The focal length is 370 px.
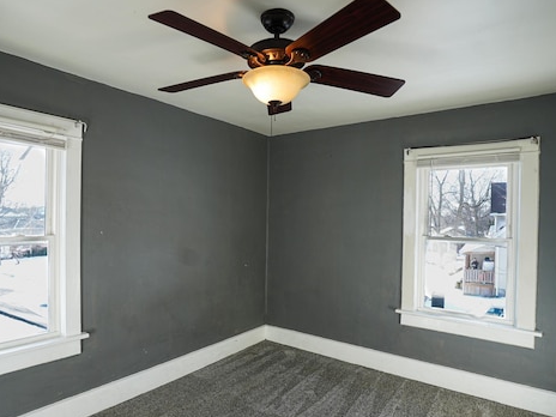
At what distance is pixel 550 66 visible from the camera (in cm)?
247

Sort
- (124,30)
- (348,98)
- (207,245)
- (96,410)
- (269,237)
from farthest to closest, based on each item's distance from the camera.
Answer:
(269,237)
(207,245)
(348,98)
(96,410)
(124,30)

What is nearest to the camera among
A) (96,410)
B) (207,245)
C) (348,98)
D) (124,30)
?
(124,30)

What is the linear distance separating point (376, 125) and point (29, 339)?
3.38 metres

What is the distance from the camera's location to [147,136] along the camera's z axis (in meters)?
2.97

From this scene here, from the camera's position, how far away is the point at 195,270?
3.42 meters

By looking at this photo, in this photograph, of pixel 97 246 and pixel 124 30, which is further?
pixel 97 246

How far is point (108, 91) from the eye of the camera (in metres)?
2.68

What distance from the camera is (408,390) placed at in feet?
10.4

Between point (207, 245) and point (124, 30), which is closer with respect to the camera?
point (124, 30)

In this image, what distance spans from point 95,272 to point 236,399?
1.49 meters

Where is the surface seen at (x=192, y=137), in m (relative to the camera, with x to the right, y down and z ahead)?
(-0.81, -0.66, 3.38)

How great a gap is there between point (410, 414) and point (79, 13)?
3.32 m

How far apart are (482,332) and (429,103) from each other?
76.0 inches

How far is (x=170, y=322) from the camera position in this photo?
10.3 ft

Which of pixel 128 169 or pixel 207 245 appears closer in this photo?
pixel 128 169

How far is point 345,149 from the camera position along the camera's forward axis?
12.6 feet

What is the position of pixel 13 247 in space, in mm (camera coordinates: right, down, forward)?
(-1690, 248, 2184)

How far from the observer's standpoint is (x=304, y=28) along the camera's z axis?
1925 millimetres

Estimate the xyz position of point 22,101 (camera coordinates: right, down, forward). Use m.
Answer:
(-1.62, -0.68, 2.20)

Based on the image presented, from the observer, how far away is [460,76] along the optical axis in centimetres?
261

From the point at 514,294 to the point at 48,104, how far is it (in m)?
3.74

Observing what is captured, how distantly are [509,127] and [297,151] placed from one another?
6.29 ft
